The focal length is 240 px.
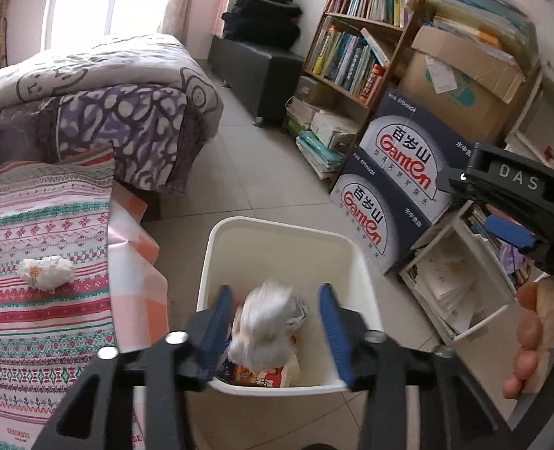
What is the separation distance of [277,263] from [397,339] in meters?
0.458

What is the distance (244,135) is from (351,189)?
22.57 inches

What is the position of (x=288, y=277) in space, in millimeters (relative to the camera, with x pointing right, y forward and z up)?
(21, 415, -92)

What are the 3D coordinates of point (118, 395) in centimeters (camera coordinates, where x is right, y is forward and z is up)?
(-4.8, 4.7, -5.0)

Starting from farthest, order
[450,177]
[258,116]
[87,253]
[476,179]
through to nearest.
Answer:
[258,116] → [87,253] → [450,177] → [476,179]

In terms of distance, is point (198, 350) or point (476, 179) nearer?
point (198, 350)

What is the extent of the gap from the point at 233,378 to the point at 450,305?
0.638 metres

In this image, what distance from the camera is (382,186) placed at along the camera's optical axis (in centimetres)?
67.4

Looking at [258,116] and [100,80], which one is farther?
[258,116]

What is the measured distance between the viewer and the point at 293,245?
36.0 centimetres

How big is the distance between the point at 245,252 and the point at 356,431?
467 millimetres

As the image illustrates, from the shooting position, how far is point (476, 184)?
10.2cm

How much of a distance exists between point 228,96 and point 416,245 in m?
1.410

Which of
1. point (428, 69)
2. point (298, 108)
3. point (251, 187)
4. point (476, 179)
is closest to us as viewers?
point (476, 179)

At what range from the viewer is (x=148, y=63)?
0.384m

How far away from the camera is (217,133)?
3.382 feet

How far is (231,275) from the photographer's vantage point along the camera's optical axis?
0.385 meters

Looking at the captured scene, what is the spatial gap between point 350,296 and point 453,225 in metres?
0.406

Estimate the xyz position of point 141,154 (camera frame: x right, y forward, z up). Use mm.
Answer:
(-244, 374, 129)

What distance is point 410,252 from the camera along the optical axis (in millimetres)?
642

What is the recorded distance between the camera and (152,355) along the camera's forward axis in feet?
0.204

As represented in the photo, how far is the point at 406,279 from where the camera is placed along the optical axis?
0.663 m
